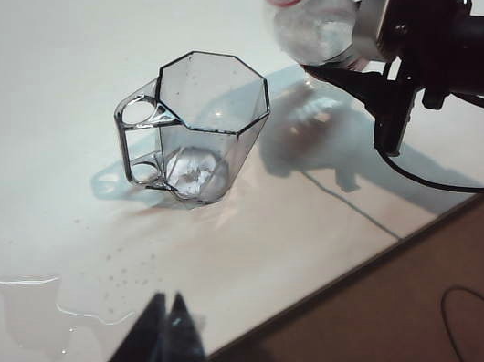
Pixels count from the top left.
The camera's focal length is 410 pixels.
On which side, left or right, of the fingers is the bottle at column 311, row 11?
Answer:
Relative to the gripper, the bottle at column 311, row 11 is on the right.
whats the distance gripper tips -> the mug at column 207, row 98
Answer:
From the end effector fingertips to the mug at column 207, row 98 it is 24.0 cm.
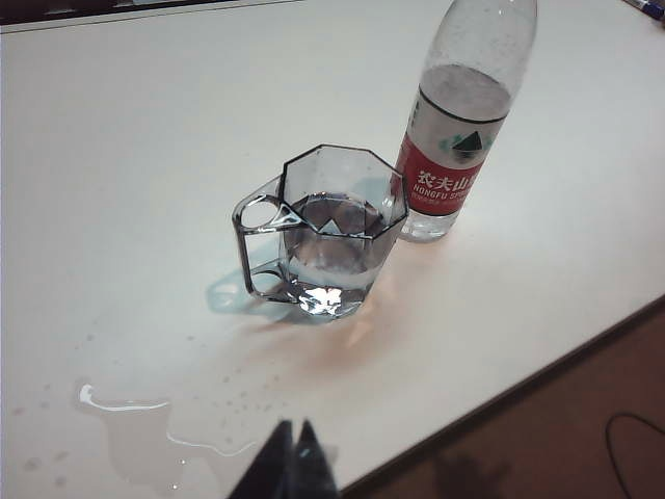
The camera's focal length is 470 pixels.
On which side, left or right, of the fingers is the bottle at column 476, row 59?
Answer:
Relative to the gripper, the bottle at column 476, row 59 is on the right.
